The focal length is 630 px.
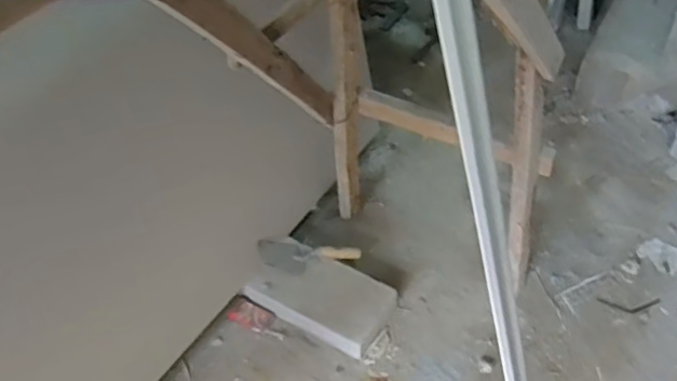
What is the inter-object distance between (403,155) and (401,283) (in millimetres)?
543

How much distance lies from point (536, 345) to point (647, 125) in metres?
1.03

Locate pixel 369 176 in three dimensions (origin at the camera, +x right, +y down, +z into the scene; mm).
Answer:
(110, -46, 2101)

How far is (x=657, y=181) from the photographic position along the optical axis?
2049 mm

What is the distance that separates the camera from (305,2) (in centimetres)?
136.6

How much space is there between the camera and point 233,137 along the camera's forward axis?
1770mm

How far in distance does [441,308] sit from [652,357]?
56.7 centimetres

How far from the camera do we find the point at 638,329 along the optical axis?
1.66m

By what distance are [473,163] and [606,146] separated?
1.62 metres

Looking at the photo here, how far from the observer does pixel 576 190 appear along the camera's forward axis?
2.01 m

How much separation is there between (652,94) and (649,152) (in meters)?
0.22

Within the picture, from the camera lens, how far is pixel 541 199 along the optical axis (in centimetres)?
198.2

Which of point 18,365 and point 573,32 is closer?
point 18,365

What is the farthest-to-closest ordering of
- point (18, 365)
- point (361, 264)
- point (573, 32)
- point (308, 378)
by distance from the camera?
point (573, 32)
point (361, 264)
point (308, 378)
point (18, 365)

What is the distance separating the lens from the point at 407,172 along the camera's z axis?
2.11 meters

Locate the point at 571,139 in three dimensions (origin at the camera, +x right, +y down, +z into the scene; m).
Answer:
(0.821, -0.177, 2.155)

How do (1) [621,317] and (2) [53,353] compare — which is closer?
(2) [53,353]

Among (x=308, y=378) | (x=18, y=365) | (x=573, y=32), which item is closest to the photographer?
(x=18, y=365)

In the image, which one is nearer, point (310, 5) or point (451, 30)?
point (451, 30)

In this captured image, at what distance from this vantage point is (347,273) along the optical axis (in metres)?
1.73

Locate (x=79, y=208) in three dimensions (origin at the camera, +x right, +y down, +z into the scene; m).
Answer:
(-0.609, 0.045, 1.536)

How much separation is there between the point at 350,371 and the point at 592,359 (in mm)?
632

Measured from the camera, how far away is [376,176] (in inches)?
82.61
